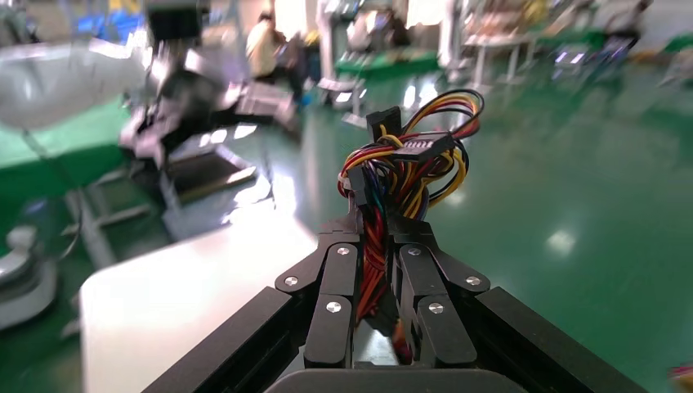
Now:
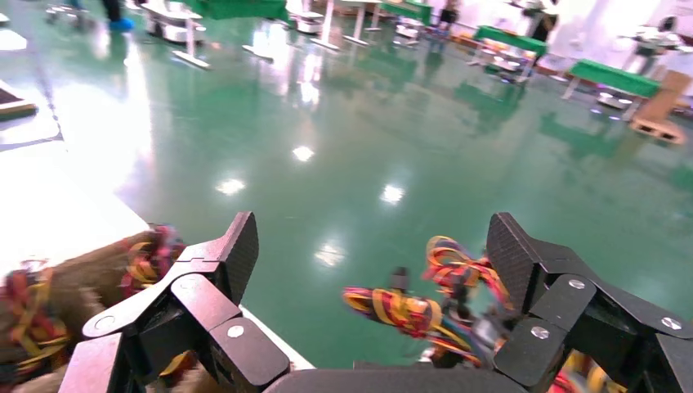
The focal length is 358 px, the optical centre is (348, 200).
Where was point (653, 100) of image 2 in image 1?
out of view
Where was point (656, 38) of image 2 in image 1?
out of view
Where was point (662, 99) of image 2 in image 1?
out of view
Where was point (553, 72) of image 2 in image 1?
out of view
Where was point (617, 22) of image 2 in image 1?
out of view
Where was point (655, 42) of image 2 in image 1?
out of view
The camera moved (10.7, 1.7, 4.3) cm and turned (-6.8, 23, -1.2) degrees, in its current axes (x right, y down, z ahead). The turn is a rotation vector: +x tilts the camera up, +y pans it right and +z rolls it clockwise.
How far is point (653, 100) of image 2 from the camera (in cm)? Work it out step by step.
Same point in image 1: out of view, so can't triangulate
Depth by eye ≈ 363.7 cm
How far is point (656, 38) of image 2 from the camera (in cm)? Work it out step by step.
Same point in image 1: out of view, so can't triangulate
Depth by eye ≈ 370.4 cm
